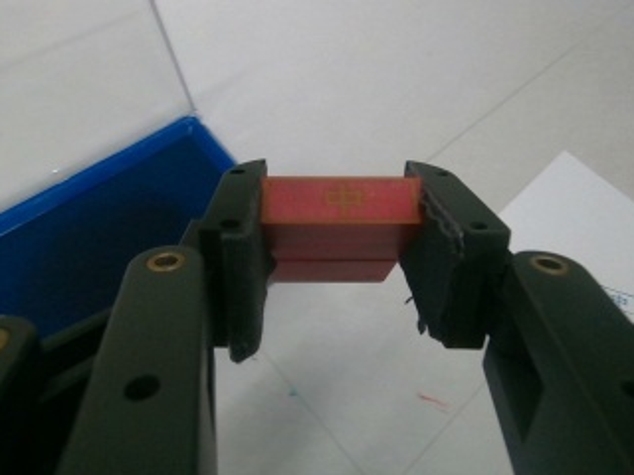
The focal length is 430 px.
the white paper sheet at (599,246) distance to camera:
8.5 inches
the open blue box at (34,258)–the white paper sheet at (599,246) distance:
10.2 inches
estimated depth of the spot at (537,169):
9.2 inches
depth at the spot at (488,194):
8.8 inches
3D distance between the small red block at (335,228) and the spot at (351,313):
3.8 inches
the open blue box at (34,258) distance from viewpoint:
6.6 inches
